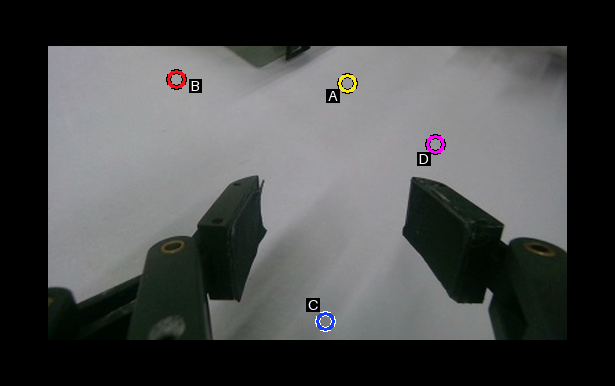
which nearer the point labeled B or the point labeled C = point labeled C
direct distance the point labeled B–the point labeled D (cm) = 19.1
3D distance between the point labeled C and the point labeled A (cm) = 17.9
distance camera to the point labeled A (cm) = 21.7
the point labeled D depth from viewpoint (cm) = 19.6
